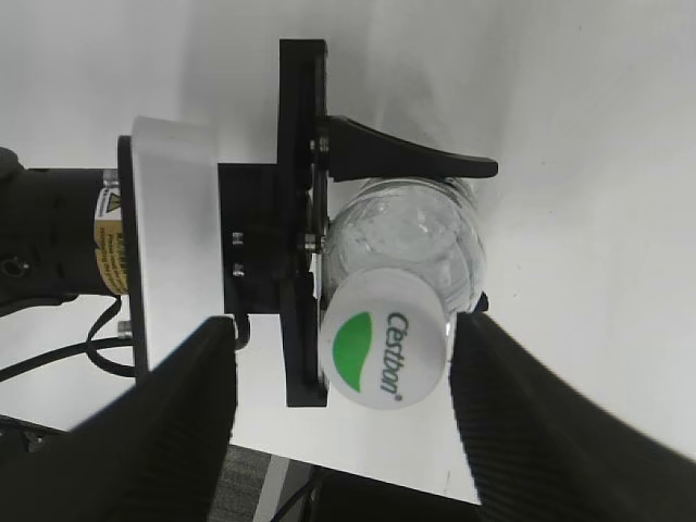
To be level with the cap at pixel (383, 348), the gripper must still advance 0.007 m.
